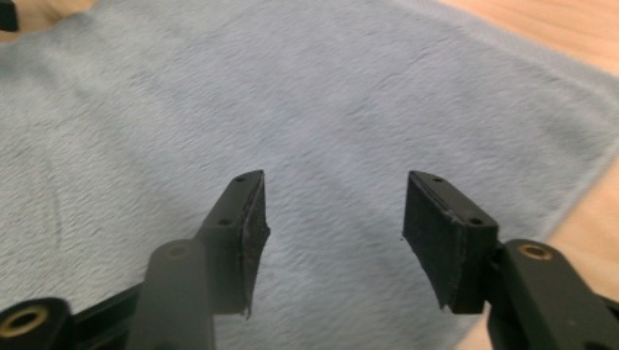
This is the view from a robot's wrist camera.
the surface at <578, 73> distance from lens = 17.6 cm
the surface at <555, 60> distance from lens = 18.3 cm
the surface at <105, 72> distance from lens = 23.2 cm
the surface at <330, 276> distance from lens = 13.9 cm
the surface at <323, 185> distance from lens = 16.1 cm
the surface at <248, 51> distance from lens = 22.1 cm
